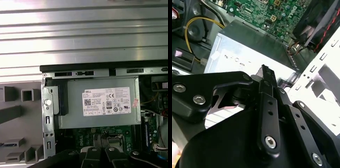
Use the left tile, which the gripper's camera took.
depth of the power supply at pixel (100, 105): 222 millimetres
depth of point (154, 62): 211 millimetres
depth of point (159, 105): 358 millimetres
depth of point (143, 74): 214 millimetres
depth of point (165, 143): 364 millimetres
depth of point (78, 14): 388 millimetres
